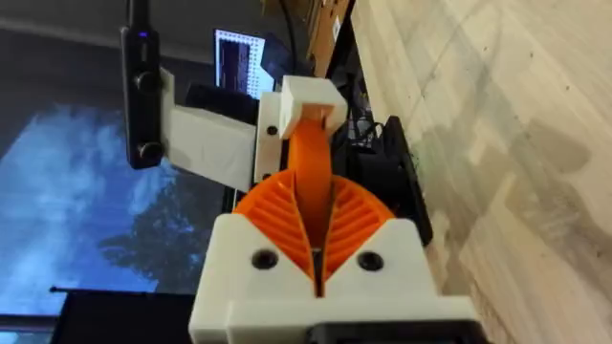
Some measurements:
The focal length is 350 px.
(1) Depth-wise, which is further back, the point at (570, 275) or the point at (379, 124)?
Solution: point at (379, 124)
(2) depth from camera for the point at (491, 160)
(Unit: cm) Just the number.
Solution: 30.0
(3) Given 200 centimeters, is the point at (54, 77) nearer the camera than that?
Solution: No.
(4) quick q: the point at (117, 297) farther from cam than the point at (435, 136)?
Solution: Yes.
(5) The point at (379, 124) from the point at (117, 297), distance in cm? Just the number.
Solution: 171.1
(6) Is the gap between the camera and the point at (556, 63) smaller than 10 centimeters?
Solution: No.
